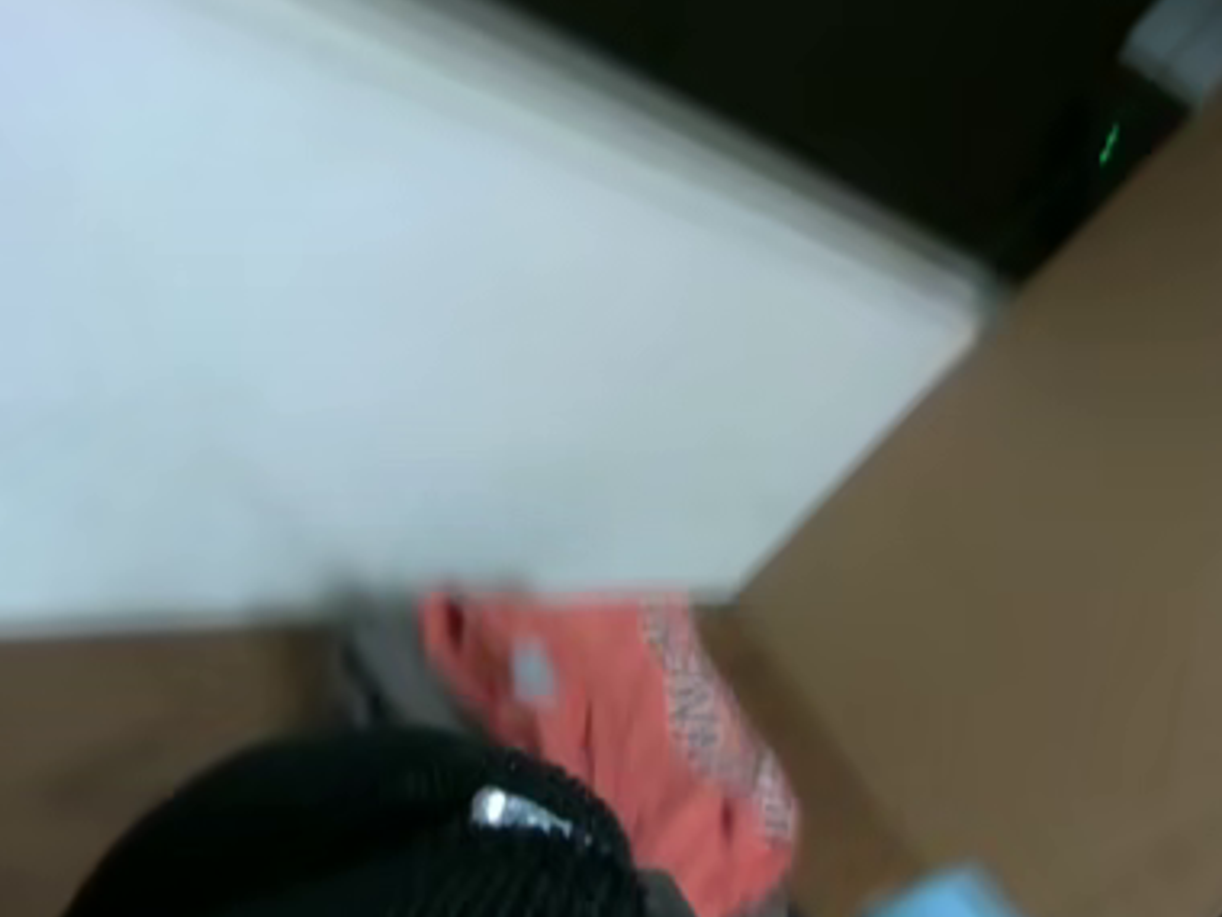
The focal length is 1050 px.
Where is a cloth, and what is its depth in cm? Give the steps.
Position in the image: (590, 683)
Opposite edges: (505, 595), (791, 853)
Size in pixels = √((791 - 505)² + (853 - 595)²) = 385 px
Real size ≈ 22.8 cm
Distance from the camera = focal length × real size / size in pixels = 1050 × 22.8 / 385 = 62.2 cm
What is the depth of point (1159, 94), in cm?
78.6
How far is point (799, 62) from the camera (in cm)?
57.6
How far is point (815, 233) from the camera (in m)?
0.68
